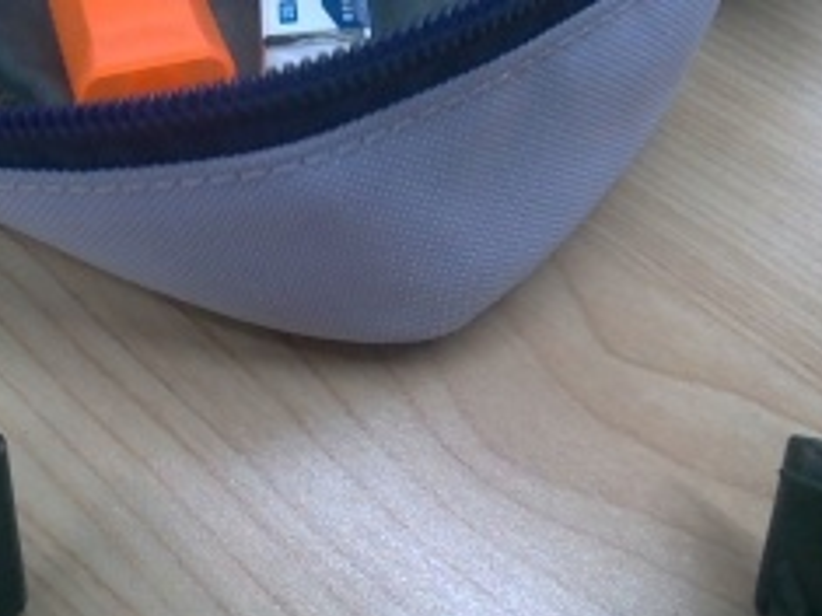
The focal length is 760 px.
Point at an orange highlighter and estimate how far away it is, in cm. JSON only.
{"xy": [145, 47], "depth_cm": 10.7}
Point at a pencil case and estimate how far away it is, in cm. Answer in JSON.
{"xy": [334, 197], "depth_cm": 8.6}
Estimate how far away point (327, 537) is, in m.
0.100
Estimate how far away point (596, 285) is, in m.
0.118
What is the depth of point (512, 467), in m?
0.104
